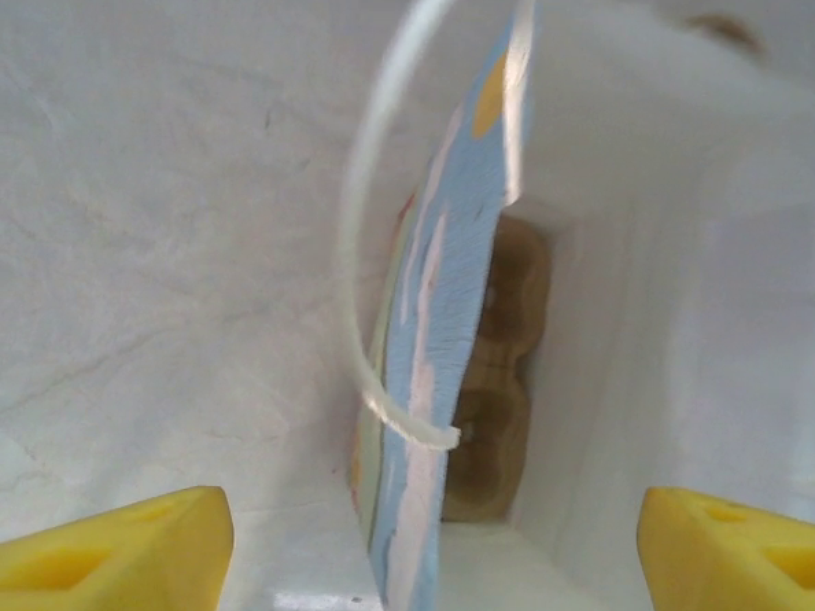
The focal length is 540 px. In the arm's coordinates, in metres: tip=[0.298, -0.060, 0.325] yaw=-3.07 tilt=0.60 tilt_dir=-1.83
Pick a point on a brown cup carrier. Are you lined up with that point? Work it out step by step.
Brown cup carrier: at (491, 416)
Where the gripper would land if it went straight down: (340, 407)
Gap right in the picture: about 0.106 m
Gap up in the picture: about -0.007 m
Picture right, in the arm's axes = (cos(yaw), sin(yaw)) = (cos(-3.07), sin(-3.07)) = (-0.997, -0.072)
Picture up, in the arm's axes = (-sin(yaw), cos(yaw)) = (0.072, -0.997)
Move = gap right * picture right + gap up * picture up = 0.106 * (-0.997, -0.072) + (-0.007) * (0.072, -0.997) = (-0.106, -0.001) m
Target = tip + move = (0.298, -0.060) + (-0.106, -0.001) = (0.192, -0.061) m
Length of the move = sqrt((-0.106)^2 + (-0.001)^2) = 0.106 m
Lined up (within 0.02 m)? 0.106 >= 0.02, so no
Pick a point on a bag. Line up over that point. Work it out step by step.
Bag: at (688, 180)
Where the gripper would land if it went straight down: (340, 407)
Gap right in the picture: about 0.143 m
Gap up in the picture: about 0.110 m
Picture right, in the arm's axes = (cos(yaw), sin(yaw)) = (cos(-3.07), sin(-3.07)) = (-0.997, -0.072)
Picture up, in the arm's axes = (-sin(yaw), cos(yaw)) = (0.072, -0.997)
Move = gap right * picture right + gap up * picture up = 0.143 * (-0.997, -0.072) + 0.110 * (0.072, -0.997) = (-0.135, -0.120) m
Target = tip + move = (0.298, -0.060) + (-0.135, -0.120) = (0.163, -0.180) m
Length of the move = sqrt((-0.135)^2 + (-0.120)^2) = 0.181 m
Lined up before the move (within 0.02 m)? 0.181 >= 0.02, so no
